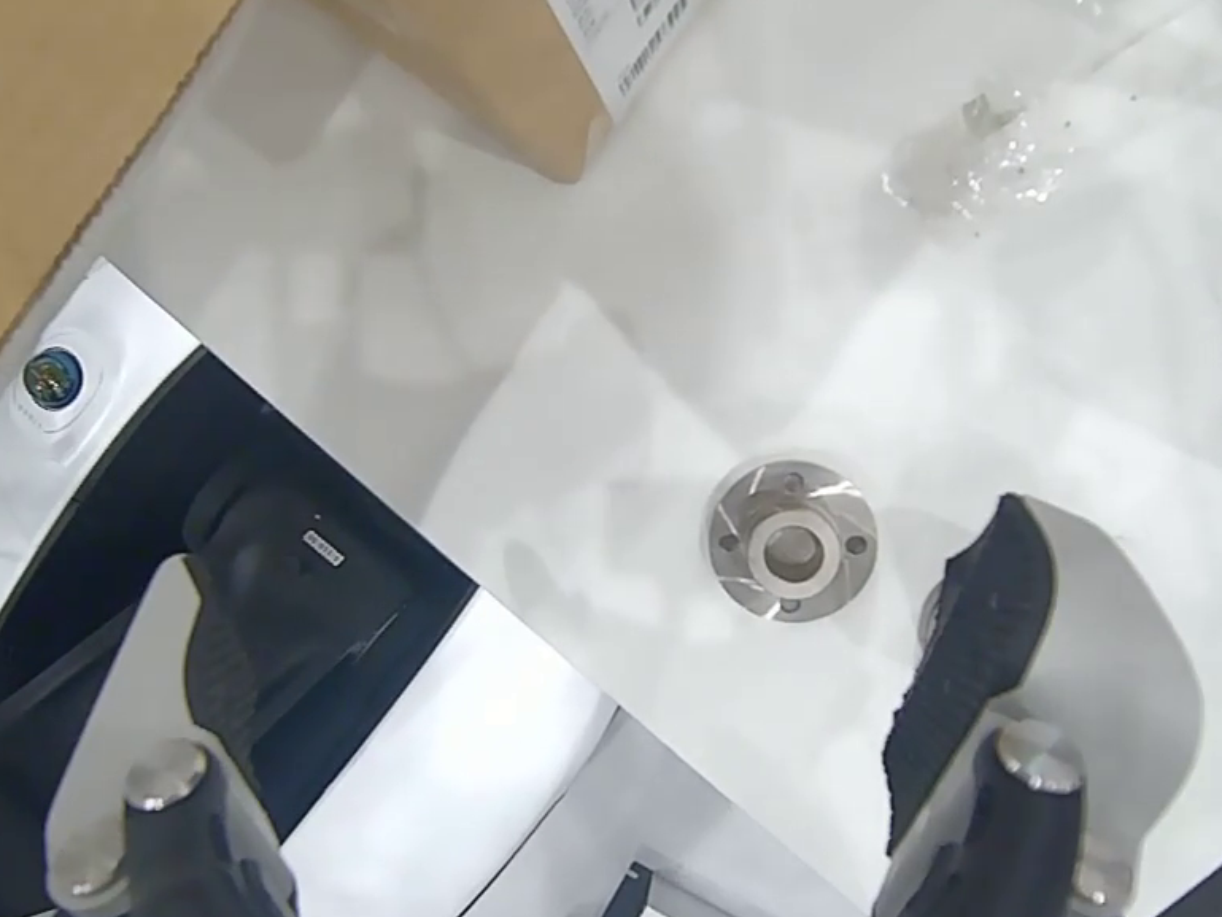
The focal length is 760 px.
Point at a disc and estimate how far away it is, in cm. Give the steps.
Location: (795, 537)
Edge pixels: (703, 541), (877, 541)
Size in pixels = 877 − 703 = 174 px
Real size ≈ 6.0 cm
Depth = focal length × real size ÷ size in pixels = 760 × 6.0 ÷ 174 = 26.2 cm
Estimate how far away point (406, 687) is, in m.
0.587
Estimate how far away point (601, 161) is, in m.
0.260
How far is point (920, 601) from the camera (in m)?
0.261
